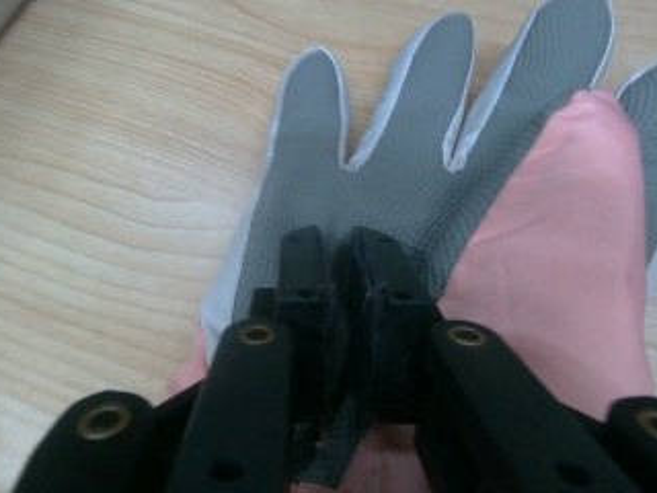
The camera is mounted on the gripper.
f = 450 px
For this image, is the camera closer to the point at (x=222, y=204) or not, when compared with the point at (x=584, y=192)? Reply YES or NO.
NO

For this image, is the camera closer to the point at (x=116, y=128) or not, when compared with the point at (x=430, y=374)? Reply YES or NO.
NO

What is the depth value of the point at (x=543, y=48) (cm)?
14

